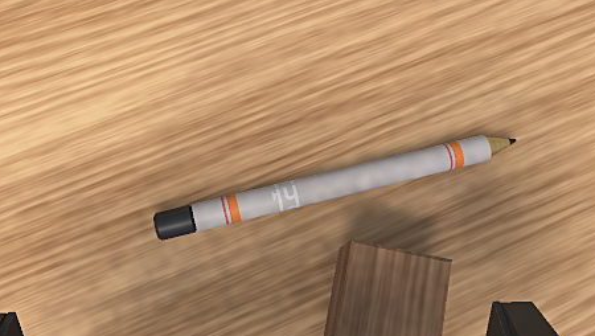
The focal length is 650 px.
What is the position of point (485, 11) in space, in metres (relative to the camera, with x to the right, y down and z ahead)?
(0.073, -0.061, 0.250)

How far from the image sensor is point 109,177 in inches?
8.88

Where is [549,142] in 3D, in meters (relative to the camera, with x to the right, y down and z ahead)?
(0.093, -0.010, 0.240)

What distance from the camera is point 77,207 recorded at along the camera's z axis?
0.223m

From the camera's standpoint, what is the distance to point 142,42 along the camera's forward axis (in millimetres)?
237

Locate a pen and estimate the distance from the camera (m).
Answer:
(325, 185), 0.221 m

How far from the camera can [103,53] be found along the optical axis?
235mm

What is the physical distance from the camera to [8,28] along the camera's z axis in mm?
235

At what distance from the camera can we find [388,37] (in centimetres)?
24.4

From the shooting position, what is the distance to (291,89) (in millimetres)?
237

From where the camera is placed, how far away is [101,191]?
22.4 cm

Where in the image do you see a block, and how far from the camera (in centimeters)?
(388,302), 19.2 centimeters
